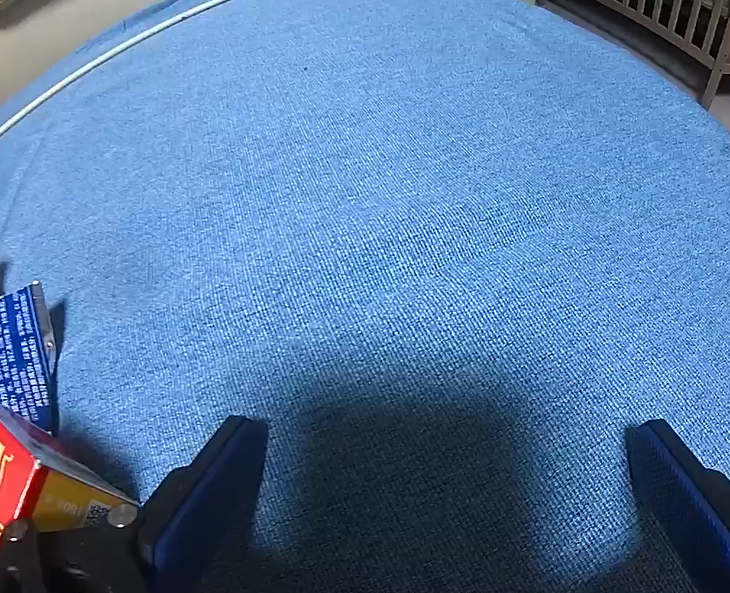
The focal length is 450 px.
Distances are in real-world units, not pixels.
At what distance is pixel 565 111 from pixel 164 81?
268 millimetres

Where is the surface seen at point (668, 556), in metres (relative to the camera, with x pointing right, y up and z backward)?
(0.070, -0.065, -0.075)

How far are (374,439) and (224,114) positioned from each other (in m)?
0.192

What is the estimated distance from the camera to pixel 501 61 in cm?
22.4

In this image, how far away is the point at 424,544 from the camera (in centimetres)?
9.1

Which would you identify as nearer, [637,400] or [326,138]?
[637,400]

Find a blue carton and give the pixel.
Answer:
(3,358)

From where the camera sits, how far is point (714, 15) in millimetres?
957

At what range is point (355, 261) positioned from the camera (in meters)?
0.144

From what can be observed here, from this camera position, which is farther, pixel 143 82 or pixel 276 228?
pixel 143 82

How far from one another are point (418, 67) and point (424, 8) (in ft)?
0.407

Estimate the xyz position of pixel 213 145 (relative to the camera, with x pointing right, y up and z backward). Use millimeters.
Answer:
(-77, 72, -202)

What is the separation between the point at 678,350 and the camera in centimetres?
10.7

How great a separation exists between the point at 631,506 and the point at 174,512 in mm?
102

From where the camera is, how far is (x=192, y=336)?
5.32 inches

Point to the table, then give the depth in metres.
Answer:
[435,213], 0.152 metres

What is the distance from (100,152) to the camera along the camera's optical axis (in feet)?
0.742

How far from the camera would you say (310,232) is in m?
0.155

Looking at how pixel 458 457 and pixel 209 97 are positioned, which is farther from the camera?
pixel 209 97
